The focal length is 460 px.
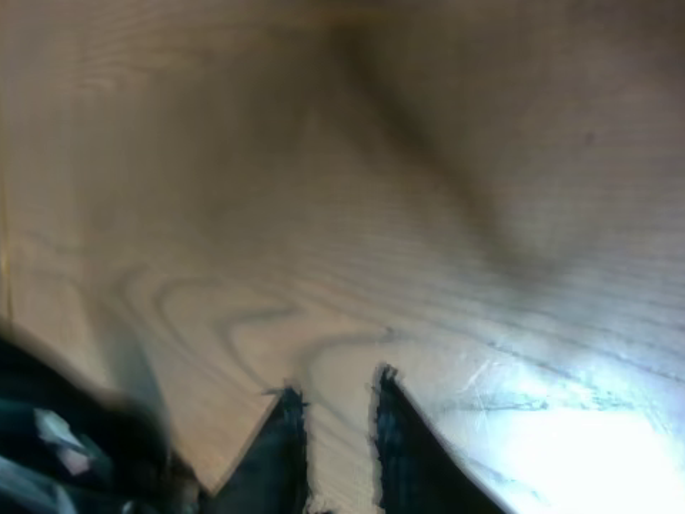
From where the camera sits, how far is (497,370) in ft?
0.753

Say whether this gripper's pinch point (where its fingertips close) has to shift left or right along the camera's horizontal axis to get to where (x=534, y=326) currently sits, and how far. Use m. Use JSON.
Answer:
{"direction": "right", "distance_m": 0.092}

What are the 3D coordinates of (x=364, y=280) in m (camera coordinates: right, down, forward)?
(0.013, 0.014, 0.280)

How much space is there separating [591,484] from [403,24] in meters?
0.238

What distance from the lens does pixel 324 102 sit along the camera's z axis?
286 mm

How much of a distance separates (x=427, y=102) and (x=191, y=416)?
14.01 inches

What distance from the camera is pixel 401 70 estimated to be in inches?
9.75

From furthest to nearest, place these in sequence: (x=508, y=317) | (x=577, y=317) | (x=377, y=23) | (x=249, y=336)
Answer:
(x=249, y=336) > (x=377, y=23) > (x=508, y=317) > (x=577, y=317)

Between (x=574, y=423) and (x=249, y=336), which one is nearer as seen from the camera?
(x=574, y=423)

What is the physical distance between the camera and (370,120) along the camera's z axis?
0.265m

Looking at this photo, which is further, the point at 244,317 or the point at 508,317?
the point at 244,317

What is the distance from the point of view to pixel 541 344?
214 millimetres

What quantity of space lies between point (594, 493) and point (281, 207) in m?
0.237

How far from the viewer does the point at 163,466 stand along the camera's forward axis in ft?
1.546

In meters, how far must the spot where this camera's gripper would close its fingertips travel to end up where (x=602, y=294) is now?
0.152

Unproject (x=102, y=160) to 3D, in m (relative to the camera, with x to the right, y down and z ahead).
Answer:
(-0.274, -0.110, 0.516)

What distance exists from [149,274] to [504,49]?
389 mm

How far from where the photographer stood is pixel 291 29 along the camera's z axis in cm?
29.8

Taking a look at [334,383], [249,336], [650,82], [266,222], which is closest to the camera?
[650,82]

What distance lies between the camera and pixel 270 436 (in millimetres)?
76

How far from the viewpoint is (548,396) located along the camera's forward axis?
215 mm

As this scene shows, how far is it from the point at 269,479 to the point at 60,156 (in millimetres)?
668

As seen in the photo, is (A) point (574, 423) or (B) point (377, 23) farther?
(B) point (377, 23)

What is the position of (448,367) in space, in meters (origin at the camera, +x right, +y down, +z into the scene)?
(0.056, 0.059, 0.248)

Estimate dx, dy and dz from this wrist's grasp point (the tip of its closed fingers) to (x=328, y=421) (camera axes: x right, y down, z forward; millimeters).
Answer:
(-6, 77, 217)

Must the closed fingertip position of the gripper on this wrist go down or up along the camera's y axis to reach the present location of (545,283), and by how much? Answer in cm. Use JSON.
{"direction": "up", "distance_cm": 2.3}

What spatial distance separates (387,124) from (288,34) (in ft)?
0.339
